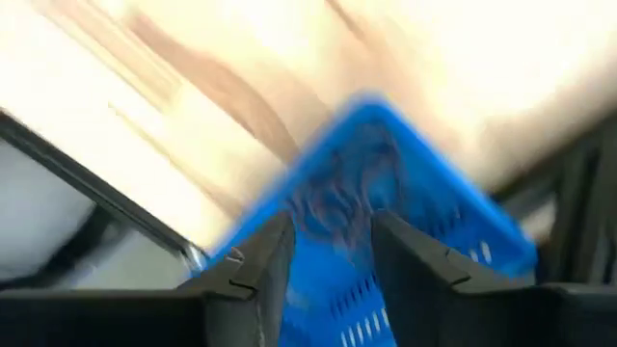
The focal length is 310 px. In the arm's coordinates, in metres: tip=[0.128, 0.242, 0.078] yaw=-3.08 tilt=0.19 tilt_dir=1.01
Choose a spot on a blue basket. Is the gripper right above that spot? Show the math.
Blue basket: at (371, 169)
Where the gripper would land: (341, 131)
Gap right in the picture ≈ 0.019 m
Gap up in the picture ≈ -0.019 m
Picture right, in the arm's axes = (cos(yaw), sin(yaw)) = (cos(-3.08), sin(-3.08)) = (-0.998, -0.062)
Picture up, in the arm's axes = (-sin(yaw), cos(yaw)) = (0.062, -0.998)
Move = gap right × picture right + gap up × picture up = 0.019 × (-0.998, -0.062) + (-0.019) × (0.062, -0.998) = (-0.020, 0.018) m
Target = tip + move = (0.128, 0.242) + (-0.020, 0.018) = (0.108, 0.260) m
Distance to move = √((-0.020)² + 0.018²) = 0.027 m
Lined up (within 0.02 m)? 0.027 ≥ 0.02, so no
